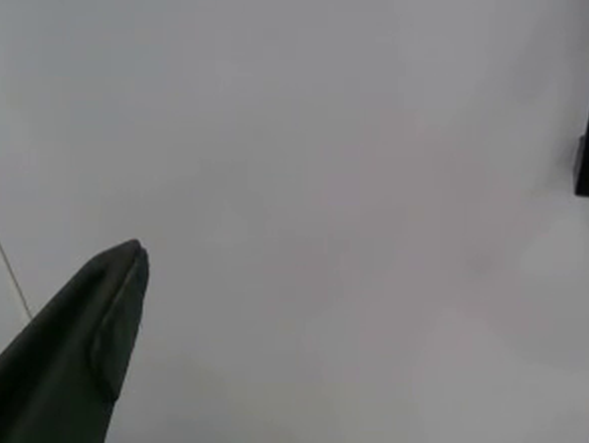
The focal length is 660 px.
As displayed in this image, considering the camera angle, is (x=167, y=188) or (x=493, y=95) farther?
(x=167, y=188)

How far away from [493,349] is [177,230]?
18.8 cm

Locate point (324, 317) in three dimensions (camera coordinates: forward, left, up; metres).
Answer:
(0.377, -0.018, -0.056)

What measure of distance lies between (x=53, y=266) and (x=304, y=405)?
0.187 m

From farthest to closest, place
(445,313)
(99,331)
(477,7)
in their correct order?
(445,313), (477,7), (99,331)

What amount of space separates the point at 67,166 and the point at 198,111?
0.098 metres

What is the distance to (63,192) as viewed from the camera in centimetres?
39.7

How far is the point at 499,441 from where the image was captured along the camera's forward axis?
37.2 cm

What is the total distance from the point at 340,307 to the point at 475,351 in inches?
3.09

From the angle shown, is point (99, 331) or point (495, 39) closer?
point (99, 331)

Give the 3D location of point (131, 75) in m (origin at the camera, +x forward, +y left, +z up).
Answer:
(0.334, 0.078, 0.070)

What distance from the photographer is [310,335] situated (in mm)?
390

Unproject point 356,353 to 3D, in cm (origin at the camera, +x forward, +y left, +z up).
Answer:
(38.4, -3.7, -7.8)

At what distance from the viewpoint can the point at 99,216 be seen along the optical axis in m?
0.399

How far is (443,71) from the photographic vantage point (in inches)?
10.50

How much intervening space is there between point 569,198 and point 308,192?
125 mm

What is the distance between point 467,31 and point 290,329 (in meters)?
0.208

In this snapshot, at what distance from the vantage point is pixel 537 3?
0.237m

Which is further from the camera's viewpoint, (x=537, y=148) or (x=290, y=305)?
(x=290, y=305)

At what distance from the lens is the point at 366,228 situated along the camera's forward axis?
0.329 m

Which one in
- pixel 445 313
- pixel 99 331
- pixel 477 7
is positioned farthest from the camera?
pixel 445 313

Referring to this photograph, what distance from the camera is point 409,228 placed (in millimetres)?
319

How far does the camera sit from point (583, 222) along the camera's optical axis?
27.6 cm
